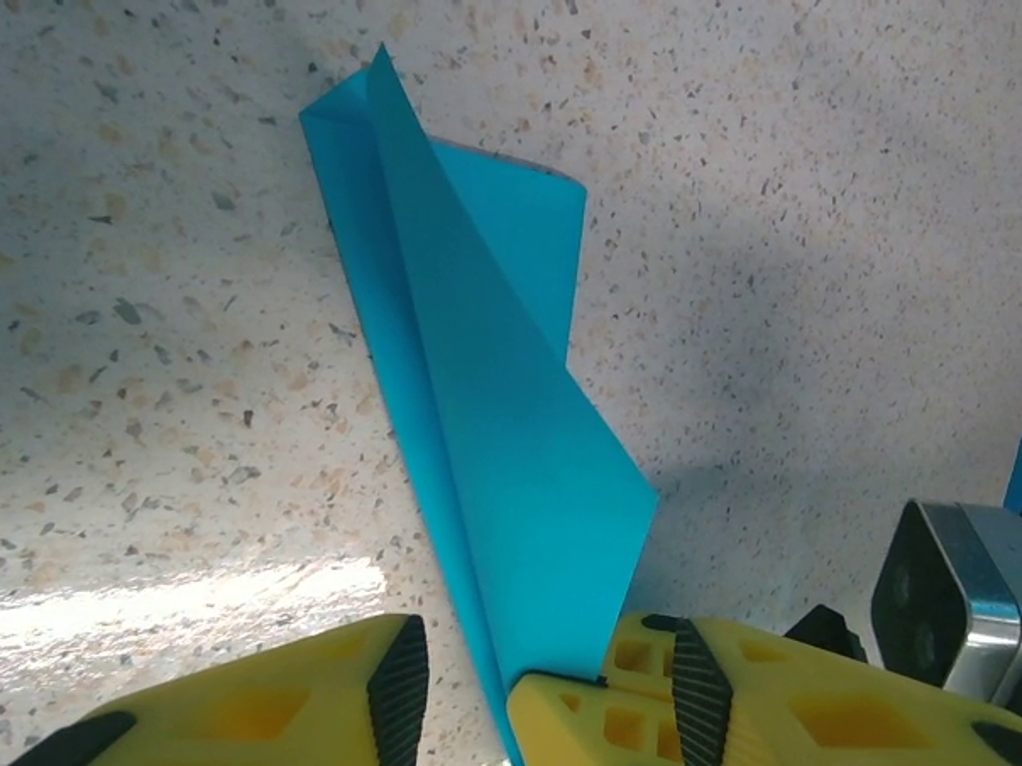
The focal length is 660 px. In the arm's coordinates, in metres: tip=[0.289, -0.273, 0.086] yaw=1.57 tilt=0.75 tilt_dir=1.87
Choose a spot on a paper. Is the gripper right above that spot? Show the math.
Paper: pixel (457, 237)
Going straight down, the gripper lands at: (329, 489)
Error right in the picture ≈ 0.019 m
Error up in the picture ≈ 0.055 m
Picture right, in the arm's axes = (cos(yaw), sin(yaw)) = (cos(1.57), sin(1.57)) = (0.001, 1.000)
Picture up, in the arm's axes = (-sin(yaw), cos(yaw)) = (-1.000, 0.001)
Move = error right * picture right + error up * picture up = 0.019 * (0.001, 1.000) + 0.055 * (-1.000, 0.001) = (-0.055, 0.019) m
Target = tip + move = (0.289, -0.273) + (-0.055, 0.019) = (0.234, -0.254) m
Length of the move = sqrt((-0.055)^2 + 0.019^2) = 0.058 m
Lined up (within 0.02 m)? 0.058 >= 0.02, so no
